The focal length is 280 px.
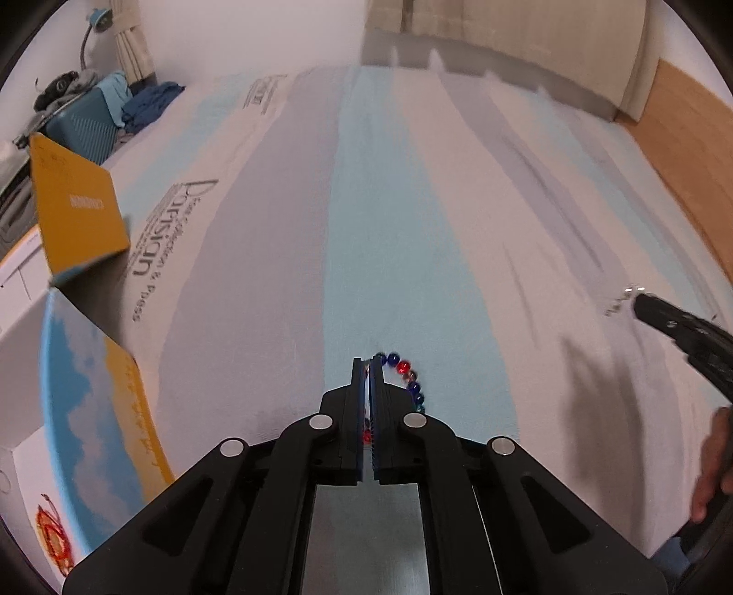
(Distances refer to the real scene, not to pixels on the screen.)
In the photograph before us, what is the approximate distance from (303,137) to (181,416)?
472 mm

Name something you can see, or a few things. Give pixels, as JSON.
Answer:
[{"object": "blue-and-yellow lid", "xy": [92, 403]}, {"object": "wooden floor", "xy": [687, 137]}]

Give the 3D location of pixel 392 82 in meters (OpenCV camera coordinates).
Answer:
(0.081, -0.631, 0.631)

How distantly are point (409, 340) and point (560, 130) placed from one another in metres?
0.863

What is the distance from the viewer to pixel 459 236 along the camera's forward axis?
0.297m

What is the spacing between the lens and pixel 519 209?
0.341 metres

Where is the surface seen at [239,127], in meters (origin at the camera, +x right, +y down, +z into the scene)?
(-0.275, -0.380, 0.487)

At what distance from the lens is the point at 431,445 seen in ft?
0.220

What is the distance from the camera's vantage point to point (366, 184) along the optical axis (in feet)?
1.148

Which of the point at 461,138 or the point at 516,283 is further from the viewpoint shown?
the point at 461,138

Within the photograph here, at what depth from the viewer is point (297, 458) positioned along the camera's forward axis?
6.1cm

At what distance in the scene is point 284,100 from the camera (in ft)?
1.849

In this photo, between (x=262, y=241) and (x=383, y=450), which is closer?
(x=383, y=450)

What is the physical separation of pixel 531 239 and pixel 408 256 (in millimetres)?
172

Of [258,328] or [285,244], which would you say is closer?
[258,328]

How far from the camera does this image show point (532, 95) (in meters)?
0.680

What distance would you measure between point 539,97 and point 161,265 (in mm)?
1207

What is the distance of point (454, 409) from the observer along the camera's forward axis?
7.49 inches
